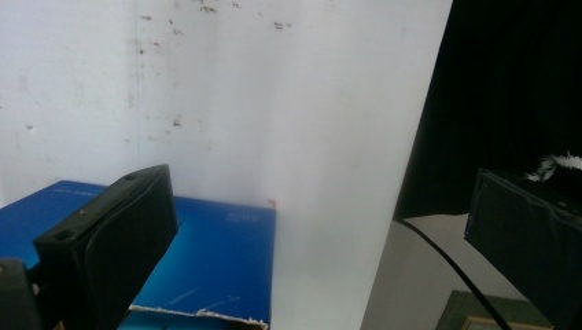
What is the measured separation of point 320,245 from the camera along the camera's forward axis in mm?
369

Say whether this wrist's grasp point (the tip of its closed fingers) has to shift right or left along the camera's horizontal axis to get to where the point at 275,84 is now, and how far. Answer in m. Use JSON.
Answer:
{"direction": "left", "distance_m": 0.026}

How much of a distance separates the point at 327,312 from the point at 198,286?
9.81 inches

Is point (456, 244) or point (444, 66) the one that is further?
point (456, 244)

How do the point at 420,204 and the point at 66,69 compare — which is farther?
the point at 420,204

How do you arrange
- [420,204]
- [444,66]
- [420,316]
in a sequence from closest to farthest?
[444,66], [420,204], [420,316]

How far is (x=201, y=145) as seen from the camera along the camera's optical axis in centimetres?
32.3

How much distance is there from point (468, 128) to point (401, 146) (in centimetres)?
17.2

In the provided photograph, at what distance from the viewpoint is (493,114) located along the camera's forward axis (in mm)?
405

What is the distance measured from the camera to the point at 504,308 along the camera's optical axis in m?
1.325

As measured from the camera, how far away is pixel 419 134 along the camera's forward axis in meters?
0.438

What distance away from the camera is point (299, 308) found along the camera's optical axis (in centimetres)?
40.1

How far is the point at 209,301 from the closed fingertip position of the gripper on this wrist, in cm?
14.1

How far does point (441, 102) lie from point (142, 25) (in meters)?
0.388

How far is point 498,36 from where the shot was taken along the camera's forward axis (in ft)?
1.254

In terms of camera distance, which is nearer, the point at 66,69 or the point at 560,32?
the point at 66,69

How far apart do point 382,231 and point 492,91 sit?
0.244 m

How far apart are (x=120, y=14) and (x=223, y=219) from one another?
22.1 cm

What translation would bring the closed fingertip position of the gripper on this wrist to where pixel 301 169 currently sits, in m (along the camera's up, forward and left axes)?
(0.003, 0.222, -0.002)

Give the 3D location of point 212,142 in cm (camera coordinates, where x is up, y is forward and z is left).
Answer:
(2.5, 32.3, 8.6)

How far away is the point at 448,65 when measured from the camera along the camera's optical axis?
1.341 ft

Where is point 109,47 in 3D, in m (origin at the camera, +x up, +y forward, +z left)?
(0.115, 0.289, 0.178)

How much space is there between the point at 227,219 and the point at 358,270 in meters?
0.187

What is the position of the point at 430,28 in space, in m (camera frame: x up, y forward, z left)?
(0.136, 0.293, -0.137)

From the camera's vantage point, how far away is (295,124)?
31.9cm

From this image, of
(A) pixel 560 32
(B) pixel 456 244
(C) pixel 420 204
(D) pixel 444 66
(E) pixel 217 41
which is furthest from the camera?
(B) pixel 456 244

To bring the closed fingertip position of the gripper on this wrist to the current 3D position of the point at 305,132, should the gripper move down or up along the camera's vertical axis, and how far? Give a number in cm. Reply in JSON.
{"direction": "up", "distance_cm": 4.3}
